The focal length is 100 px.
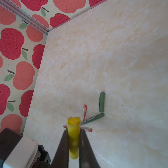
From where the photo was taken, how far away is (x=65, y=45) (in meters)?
0.519

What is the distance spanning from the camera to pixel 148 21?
0.291m

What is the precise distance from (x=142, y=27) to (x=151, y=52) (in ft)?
0.275

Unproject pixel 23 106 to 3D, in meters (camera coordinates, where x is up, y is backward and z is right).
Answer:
(-0.149, -0.649, -0.430)

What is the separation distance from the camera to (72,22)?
20.37 inches

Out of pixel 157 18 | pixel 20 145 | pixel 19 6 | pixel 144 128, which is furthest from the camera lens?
pixel 19 6

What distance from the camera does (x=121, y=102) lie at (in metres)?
0.293

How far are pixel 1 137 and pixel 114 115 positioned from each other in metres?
0.265

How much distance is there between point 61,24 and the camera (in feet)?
2.017

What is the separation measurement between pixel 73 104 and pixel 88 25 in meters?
0.334

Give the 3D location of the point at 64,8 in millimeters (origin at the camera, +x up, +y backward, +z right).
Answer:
(396, -519, -110)

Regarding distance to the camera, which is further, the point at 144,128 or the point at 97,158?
the point at 97,158

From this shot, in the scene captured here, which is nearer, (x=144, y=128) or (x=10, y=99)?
(x=144, y=128)

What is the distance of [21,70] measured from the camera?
0.616 metres

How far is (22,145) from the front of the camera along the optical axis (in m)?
0.106

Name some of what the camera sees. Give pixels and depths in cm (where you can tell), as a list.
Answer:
- green cap (101, 101): 31.7 cm
- yellow cap (73, 138): 8.4 cm
- green pen (94, 118): 32.3 cm
- red pen (87, 130)
- red cap (84, 109): 35.8 cm

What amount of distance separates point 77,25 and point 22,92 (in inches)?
21.20

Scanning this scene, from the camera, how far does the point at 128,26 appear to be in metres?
0.322
